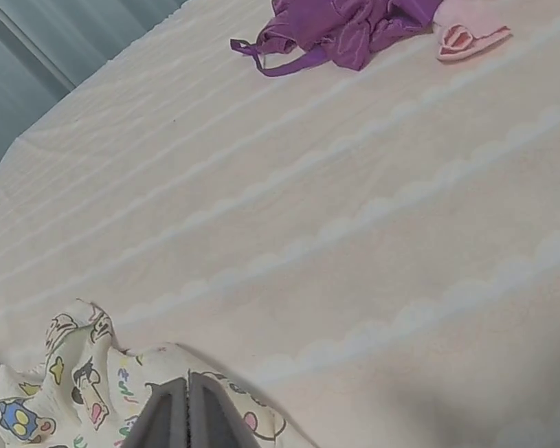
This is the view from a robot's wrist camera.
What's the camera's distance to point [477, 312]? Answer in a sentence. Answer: The distance between the lens and point [477, 312] is 18.1 centimetres.
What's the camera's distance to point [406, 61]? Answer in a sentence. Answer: The distance between the lens and point [406, 61] is 32.0 centimetres.
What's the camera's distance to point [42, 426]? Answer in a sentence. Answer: The distance between the lens and point [42, 426] is 21.8 centimetres.
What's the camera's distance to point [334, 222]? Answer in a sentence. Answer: The distance between the lens and point [334, 222] is 25.5 centimetres.
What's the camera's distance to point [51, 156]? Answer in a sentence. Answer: The distance between the lens and point [51, 156] is 71.5 centimetres.
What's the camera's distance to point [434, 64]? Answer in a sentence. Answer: The distance between the lens and point [434, 64] is 30.0 centimetres.
